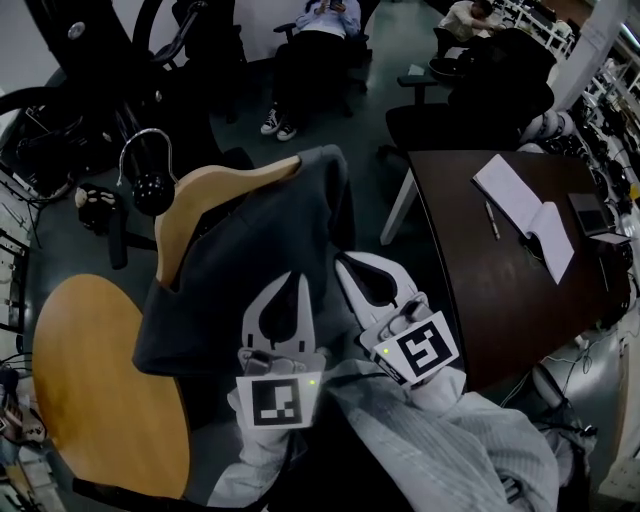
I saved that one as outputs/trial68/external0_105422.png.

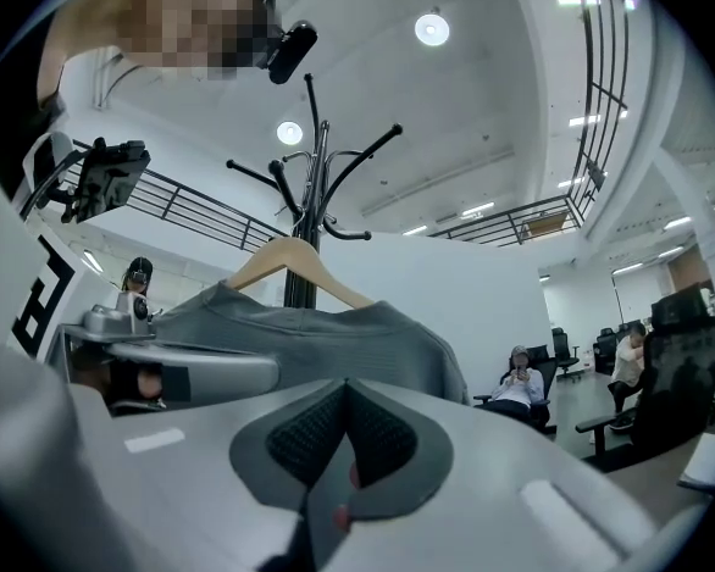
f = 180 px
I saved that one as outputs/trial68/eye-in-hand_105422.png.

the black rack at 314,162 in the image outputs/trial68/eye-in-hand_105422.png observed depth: 1.3 feet
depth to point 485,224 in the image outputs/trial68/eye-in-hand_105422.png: 12.1 feet
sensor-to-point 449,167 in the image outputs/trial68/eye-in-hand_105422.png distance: 14.3 feet
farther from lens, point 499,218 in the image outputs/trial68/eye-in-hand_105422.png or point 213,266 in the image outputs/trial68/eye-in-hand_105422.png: point 499,218 in the image outputs/trial68/eye-in-hand_105422.png
